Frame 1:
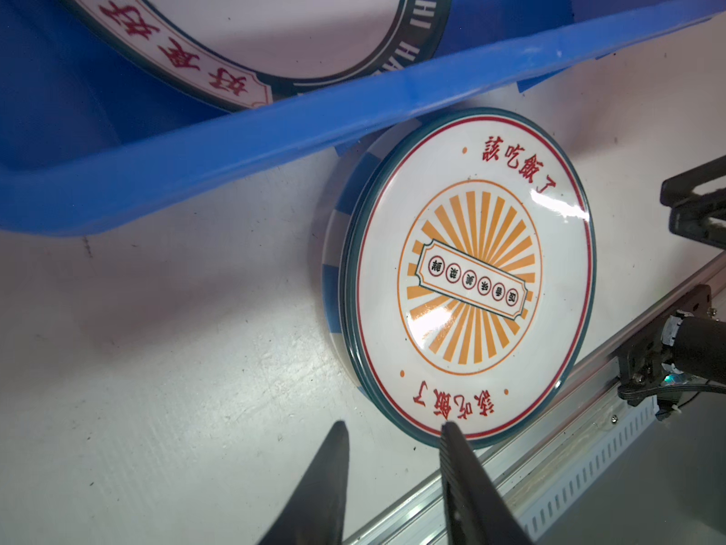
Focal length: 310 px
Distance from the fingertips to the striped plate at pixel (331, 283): 8.9 cm.
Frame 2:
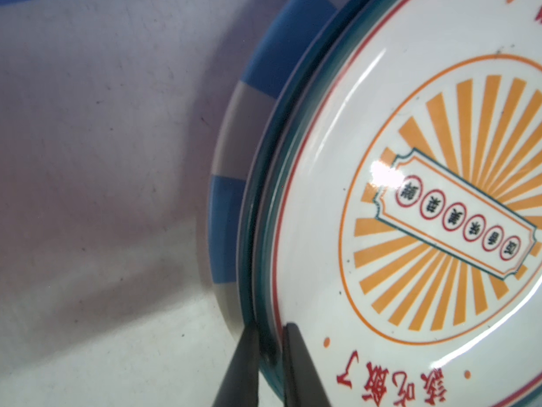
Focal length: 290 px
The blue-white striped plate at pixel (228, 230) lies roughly 3.6 cm from the fingertips.
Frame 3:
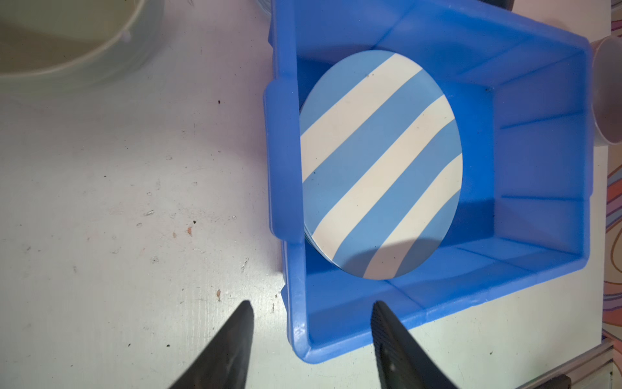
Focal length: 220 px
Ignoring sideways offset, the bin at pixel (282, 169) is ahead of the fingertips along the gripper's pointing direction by 6.0 cm.
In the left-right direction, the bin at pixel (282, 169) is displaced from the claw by 1.6 cm to the left.
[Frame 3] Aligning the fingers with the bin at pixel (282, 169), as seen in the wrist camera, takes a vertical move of 4.1 cm up.
